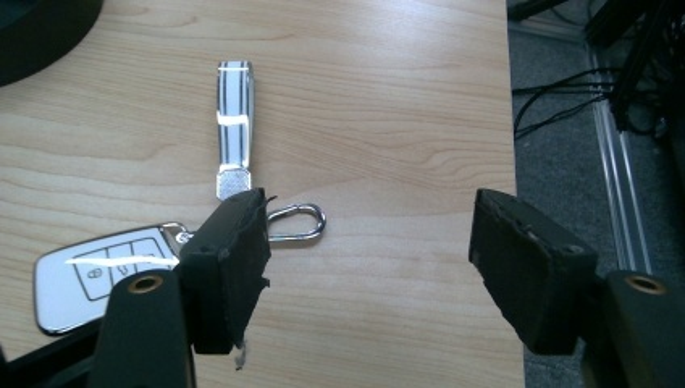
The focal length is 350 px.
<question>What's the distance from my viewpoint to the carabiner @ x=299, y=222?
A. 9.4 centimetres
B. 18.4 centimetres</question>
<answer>B. 18.4 centimetres</answer>
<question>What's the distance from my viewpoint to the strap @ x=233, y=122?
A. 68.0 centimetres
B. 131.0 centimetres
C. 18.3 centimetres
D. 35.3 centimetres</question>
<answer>C. 18.3 centimetres</answer>
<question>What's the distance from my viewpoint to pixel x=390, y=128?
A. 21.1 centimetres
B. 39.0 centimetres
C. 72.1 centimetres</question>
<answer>A. 21.1 centimetres</answer>
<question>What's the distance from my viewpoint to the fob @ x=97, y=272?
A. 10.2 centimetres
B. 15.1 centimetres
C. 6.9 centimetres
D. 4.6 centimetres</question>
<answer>B. 15.1 centimetres</answer>
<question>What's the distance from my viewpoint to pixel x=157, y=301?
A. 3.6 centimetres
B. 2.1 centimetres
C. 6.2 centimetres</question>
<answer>C. 6.2 centimetres</answer>
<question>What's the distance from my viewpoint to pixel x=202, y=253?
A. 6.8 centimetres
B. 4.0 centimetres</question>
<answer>A. 6.8 centimetres</answer>
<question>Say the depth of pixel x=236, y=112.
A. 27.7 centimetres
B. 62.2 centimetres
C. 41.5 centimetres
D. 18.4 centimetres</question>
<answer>D. 18.4 centimetres</answer>
